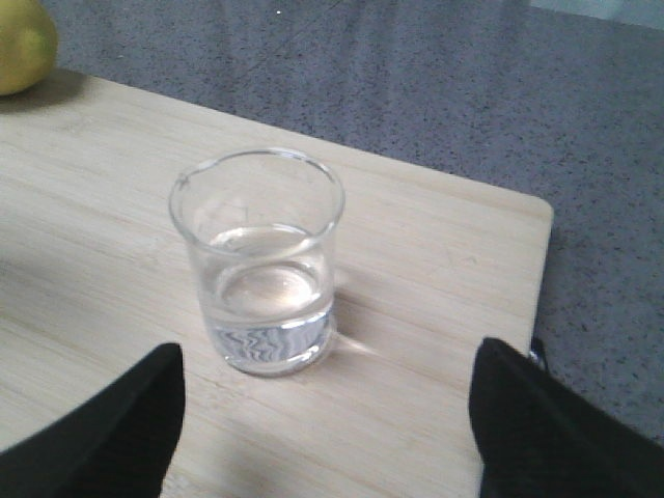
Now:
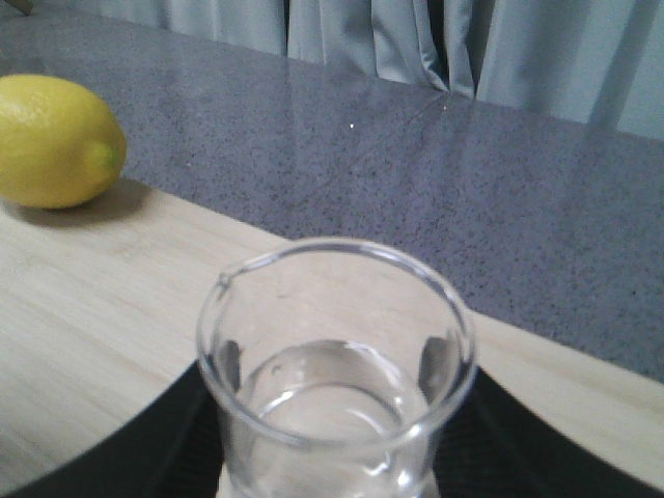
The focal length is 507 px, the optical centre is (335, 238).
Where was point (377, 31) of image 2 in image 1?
out of view
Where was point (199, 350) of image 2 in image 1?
moved
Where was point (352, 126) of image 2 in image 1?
[279, 12]
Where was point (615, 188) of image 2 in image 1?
[518, 56]
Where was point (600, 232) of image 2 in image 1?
[499, 93]
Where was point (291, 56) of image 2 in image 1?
out of view
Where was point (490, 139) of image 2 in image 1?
[410, 19]
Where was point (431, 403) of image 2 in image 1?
moved
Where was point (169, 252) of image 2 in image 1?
[112, 126]
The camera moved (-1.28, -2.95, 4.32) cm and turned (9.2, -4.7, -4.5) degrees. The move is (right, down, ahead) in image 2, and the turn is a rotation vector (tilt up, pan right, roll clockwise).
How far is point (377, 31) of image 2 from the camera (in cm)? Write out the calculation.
Same point in image 1: out of view, so can't triangulate
Depth by eye ≈ 53.8 cm
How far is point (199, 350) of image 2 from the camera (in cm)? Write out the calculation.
Same point in image 1: it moved, so can't triangulate
Depth by eye ≈ 9.4 cm
